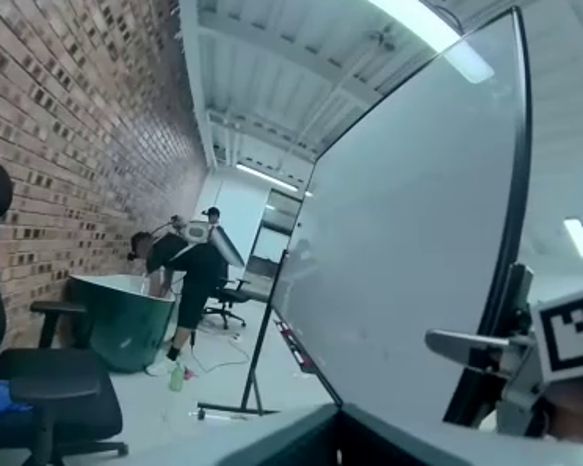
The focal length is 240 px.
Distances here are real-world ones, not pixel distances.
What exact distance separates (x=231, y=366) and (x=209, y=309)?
1355mm

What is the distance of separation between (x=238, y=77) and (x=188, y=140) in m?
0.90

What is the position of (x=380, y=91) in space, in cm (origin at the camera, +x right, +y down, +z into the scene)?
(74.5, -130.6, 197.3)

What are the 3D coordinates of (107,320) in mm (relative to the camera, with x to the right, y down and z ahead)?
(-1055, 432, 1118)

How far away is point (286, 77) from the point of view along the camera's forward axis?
225.9cm

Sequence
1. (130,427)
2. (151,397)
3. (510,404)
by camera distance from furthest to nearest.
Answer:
(151,397) > (130,427) > (510,404)

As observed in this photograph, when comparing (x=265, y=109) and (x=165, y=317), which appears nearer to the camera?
(x=165, y=317)

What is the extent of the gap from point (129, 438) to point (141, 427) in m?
0.10

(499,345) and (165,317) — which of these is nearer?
(499,345)

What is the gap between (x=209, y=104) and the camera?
10.008 ft

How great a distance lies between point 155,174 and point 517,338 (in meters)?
2.62

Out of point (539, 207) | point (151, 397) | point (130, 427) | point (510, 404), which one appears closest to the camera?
point (510, 404)

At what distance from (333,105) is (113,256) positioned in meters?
2.46

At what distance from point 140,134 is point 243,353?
2080mm

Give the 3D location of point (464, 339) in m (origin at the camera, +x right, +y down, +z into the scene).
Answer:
(0.172, 0.100, 0.179)

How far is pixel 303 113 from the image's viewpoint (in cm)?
274.6

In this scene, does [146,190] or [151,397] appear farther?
[146,190]

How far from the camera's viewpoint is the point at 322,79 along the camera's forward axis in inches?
73.99

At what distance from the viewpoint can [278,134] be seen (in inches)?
128.25

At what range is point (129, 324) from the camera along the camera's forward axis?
1194 millimetres

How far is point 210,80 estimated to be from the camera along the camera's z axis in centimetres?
258.9

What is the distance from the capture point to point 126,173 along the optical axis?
63.41 inches

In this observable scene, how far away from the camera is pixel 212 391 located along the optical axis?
1367mm
